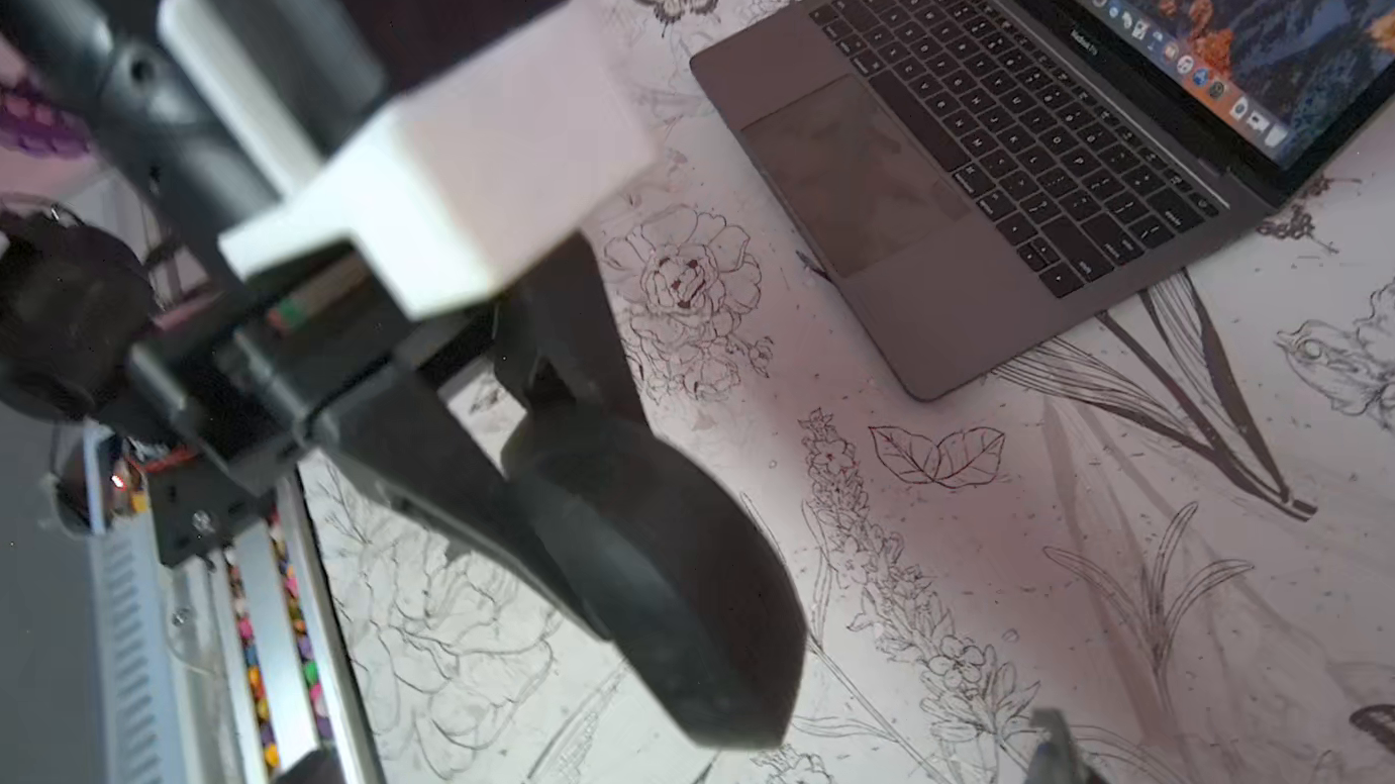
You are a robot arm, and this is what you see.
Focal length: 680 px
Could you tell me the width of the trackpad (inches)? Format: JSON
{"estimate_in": 3}
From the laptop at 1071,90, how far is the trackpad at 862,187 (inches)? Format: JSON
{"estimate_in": 6}
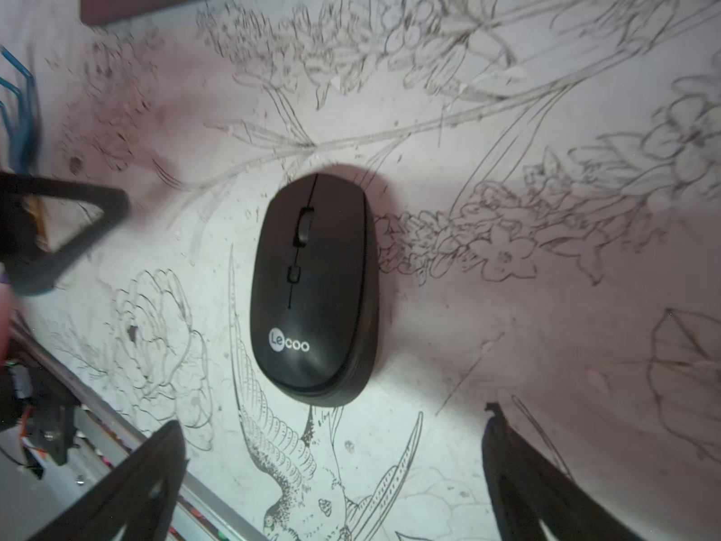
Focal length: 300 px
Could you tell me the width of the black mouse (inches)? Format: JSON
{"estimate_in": 2}
